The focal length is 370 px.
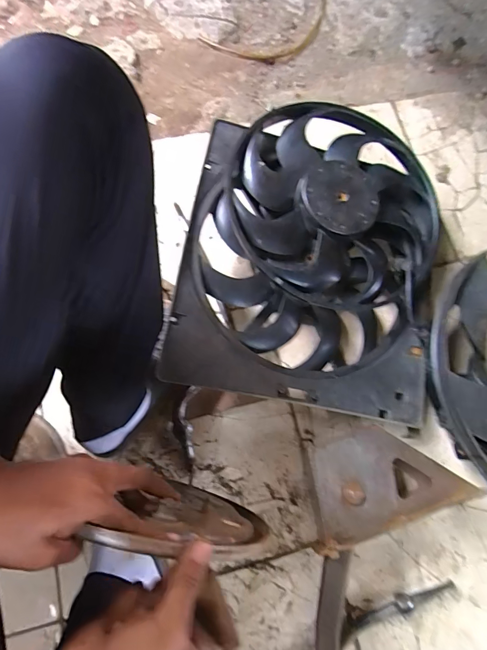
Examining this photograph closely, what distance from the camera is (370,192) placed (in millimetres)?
594

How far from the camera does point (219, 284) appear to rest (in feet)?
1.961

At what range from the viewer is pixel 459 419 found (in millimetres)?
518

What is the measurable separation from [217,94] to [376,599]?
94.8 cm

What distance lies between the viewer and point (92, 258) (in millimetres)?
341

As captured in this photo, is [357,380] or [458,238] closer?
[357,380]

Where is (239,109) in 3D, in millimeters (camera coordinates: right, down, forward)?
(-8, -447, 760)

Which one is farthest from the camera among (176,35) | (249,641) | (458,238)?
(176,35)

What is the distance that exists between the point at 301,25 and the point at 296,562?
1.042 m

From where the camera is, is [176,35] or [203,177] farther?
[176,35]

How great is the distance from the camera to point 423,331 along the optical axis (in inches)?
22.83

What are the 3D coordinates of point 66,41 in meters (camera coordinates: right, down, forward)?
(-0.128, -0.204, 0.264)

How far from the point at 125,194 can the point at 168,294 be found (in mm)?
321

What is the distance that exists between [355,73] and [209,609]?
0.917m

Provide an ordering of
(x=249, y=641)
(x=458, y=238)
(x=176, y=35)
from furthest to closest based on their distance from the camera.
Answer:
(x=176, y=35)
(x=458, y=238)
(x=249, y=641)

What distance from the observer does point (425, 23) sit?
0.730m

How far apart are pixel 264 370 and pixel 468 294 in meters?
0.339

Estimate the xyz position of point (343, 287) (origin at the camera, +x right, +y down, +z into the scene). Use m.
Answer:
(0.164, -0.062, 0.602)

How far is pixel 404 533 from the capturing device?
56.0cm

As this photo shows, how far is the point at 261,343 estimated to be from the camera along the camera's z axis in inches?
23.22

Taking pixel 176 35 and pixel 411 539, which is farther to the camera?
pixel 176 35

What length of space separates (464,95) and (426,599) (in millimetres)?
893

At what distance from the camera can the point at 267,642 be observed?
1.722 ft
